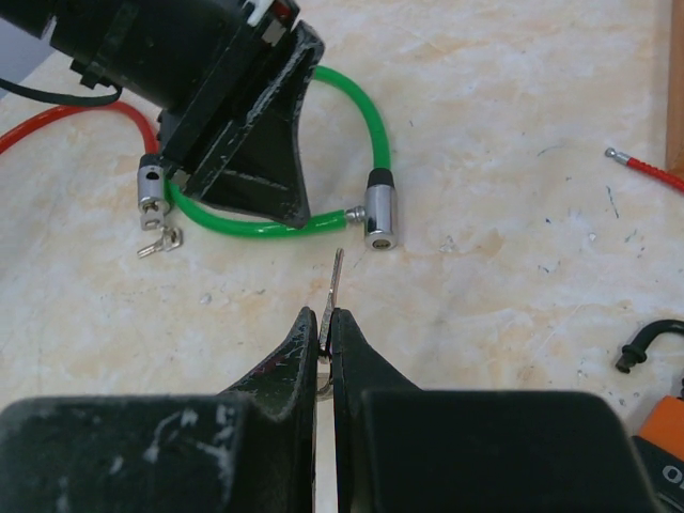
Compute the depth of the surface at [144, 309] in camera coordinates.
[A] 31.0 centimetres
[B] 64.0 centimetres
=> A
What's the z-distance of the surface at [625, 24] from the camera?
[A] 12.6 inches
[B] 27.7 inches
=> A
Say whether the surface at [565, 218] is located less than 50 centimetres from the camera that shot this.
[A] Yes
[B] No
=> A
